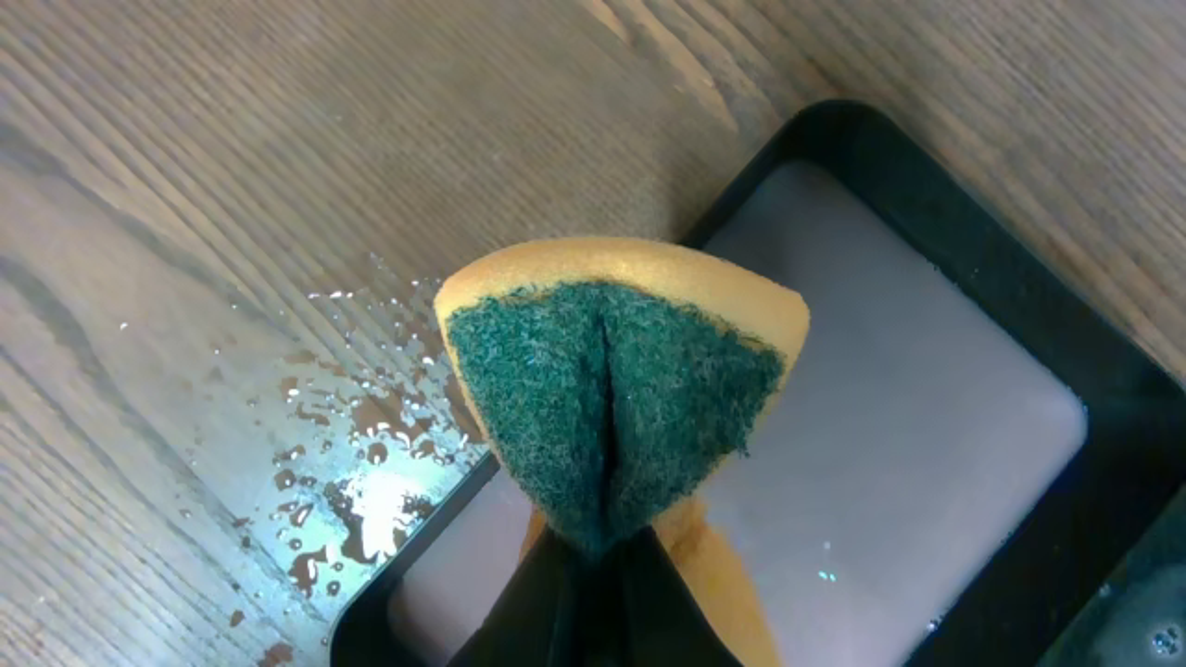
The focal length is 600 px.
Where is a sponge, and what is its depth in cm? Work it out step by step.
Pixel: (623, 341)
Opposite edges: (489, 440), (743, 271)
Apparent size = sqrt((743 - 489)^2 + (440 - 271)^2) = 305 px
Physical size ≈ 4.5 cm
Depth = focal length * physical size / apparent size = 600 * 4.5 / 305 = 8.9 cm
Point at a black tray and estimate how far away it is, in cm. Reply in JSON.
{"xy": [1105, 499], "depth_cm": 22.0}
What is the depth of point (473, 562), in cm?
23.0
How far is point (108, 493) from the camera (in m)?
0.231
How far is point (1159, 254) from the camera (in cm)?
25.0
